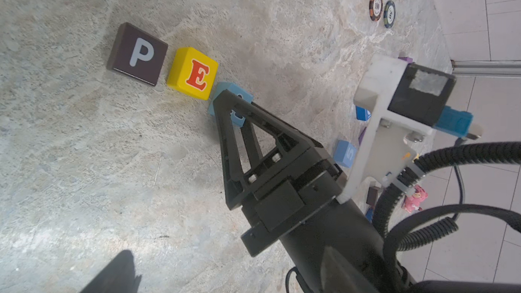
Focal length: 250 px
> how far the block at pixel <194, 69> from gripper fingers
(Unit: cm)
12.1 cm.
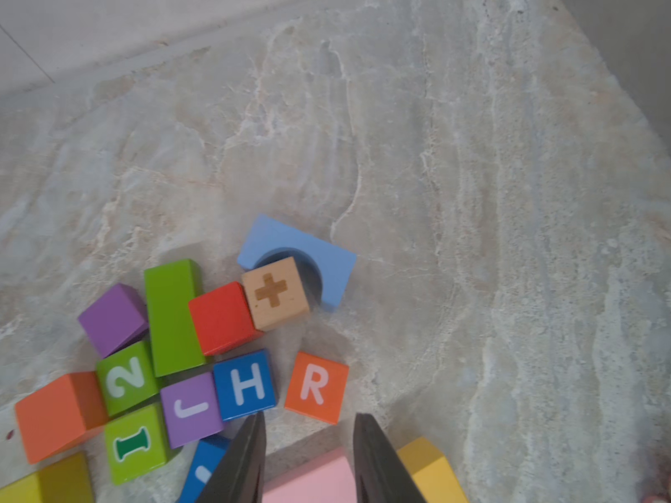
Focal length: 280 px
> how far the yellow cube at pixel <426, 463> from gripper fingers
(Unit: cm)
7.9 cm.
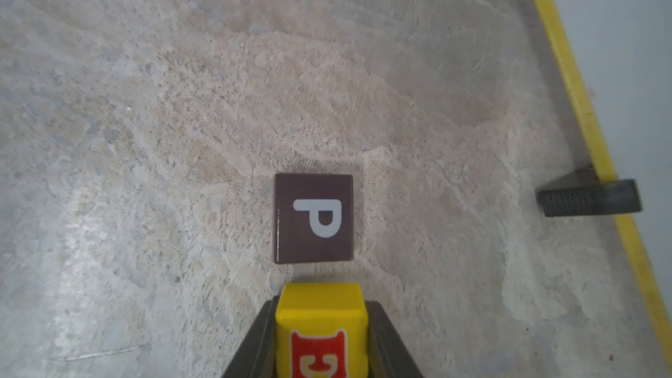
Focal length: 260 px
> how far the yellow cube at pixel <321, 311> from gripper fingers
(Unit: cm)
1.9 cm.
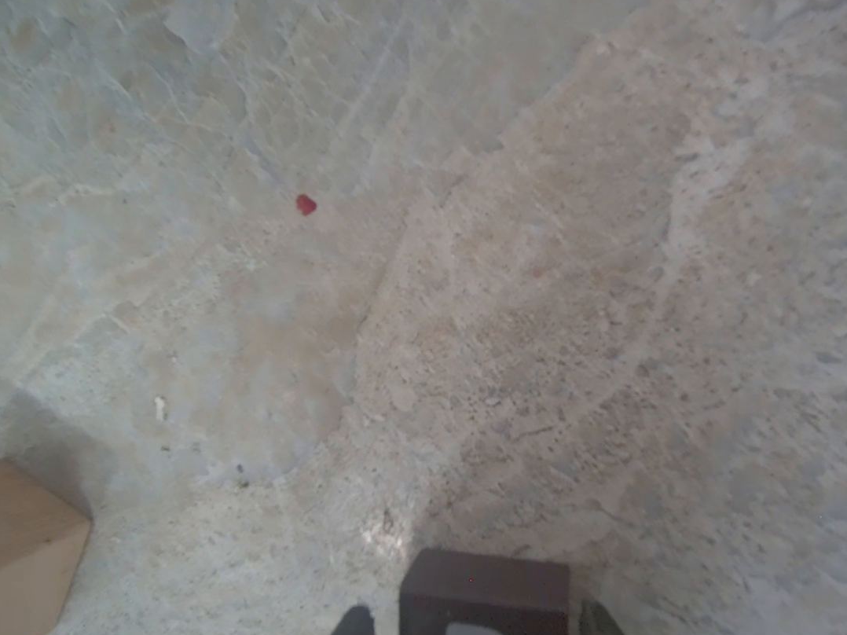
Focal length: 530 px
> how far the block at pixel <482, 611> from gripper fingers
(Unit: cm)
1.6 cm.
